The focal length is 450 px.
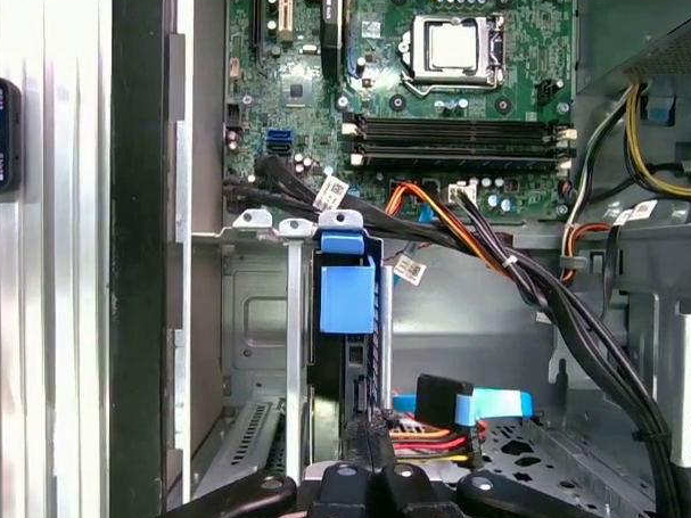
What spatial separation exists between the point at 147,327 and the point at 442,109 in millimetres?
249

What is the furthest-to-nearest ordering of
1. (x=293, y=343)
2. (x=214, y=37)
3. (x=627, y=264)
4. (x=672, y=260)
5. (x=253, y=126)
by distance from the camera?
(x=253, y=126) > (x=214, y=37) > (x=627, y=264) > (x=672, y=260) > (x=293, y=343)

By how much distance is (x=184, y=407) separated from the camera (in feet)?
0.537

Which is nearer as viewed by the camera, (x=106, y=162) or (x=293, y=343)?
(x=293, y=343)

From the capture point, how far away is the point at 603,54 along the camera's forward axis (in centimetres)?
30.1

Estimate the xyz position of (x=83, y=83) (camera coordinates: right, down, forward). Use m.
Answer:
(-0.193, -0.129, 0.326)

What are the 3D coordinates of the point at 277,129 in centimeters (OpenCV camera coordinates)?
(-4.8, -9.0, 31.3)

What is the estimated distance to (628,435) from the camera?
0.862 feet

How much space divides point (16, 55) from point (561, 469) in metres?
0.461

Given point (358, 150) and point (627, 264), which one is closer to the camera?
point (627, 264)

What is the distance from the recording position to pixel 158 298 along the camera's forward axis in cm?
15.6

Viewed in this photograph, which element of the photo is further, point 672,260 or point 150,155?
point 672,260

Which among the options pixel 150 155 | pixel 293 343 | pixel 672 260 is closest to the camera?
pixel 150 155

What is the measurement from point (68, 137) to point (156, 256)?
237 millimetres

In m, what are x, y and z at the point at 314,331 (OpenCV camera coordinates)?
(-0.012, 0.029, 0.180)

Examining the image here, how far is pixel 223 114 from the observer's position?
306mm

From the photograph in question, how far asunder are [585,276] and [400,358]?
0.452ft

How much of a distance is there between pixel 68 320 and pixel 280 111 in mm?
218

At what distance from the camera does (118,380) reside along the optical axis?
156mm

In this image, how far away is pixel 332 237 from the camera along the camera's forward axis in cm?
17.1

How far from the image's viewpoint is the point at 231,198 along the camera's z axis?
0.299 m

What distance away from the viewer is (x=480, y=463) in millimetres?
180

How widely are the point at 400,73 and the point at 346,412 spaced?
23.9 centimetres
